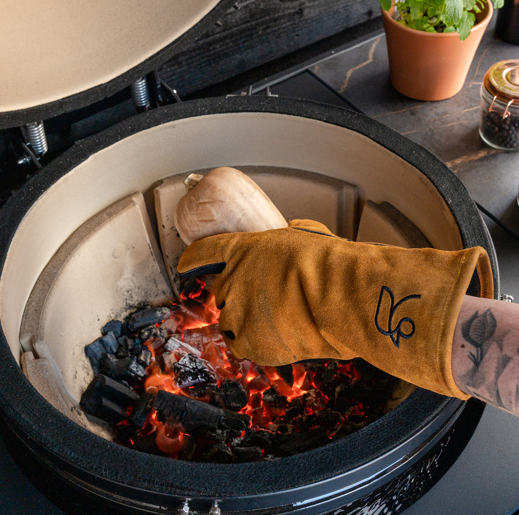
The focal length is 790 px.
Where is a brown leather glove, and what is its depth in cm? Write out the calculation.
Pixel: (339, 298)
Endpoints: (178, 269), (489, 298)
Apparent size = sqrt((489 - 178)^2 + (298 - 269)^2) = 312 px
Real size ≈ 28.9 cm
Depth = focal length * real size / apparent size = 790 * 28.9 / 312 = 73.2 cm
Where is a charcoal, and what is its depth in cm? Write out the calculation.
Pixel: (199, 416)
Endpoints: (154, 402), (245, 428)
Apparent size = sqrt((245 - 154)^2 + (428 - 402)^2) = 95 px
Real size ≈ 10.6 cm
Depth = focal length * real size / apparent size = 790 * 10.6 / 95 = 88.1 cm
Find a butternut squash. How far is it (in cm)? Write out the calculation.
Pixel: (224, 206)
Endpoints: (177, 206), (275, 206)
Apparent size = 275 - 177 = 98 px
Real size ≈ 10.6 cm
Depth = focal length * real size / apparent size = 790 * 10.6 / 98 = 85.4 cm
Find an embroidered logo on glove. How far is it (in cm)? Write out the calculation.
Pixel: (390, 319)
Endpoints: (390, 288), (399, 347)
Apparent size = sqrt((399 - 390)^2 + (347 - 288)^2) = 60 px
Real size ≈ 5.1 cm
Depth = focal length * real size / apparent size = 790 * 5.1 / 60 = 67.1 cm
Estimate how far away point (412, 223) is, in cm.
95.7
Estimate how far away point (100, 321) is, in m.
1.007
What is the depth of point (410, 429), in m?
0.724
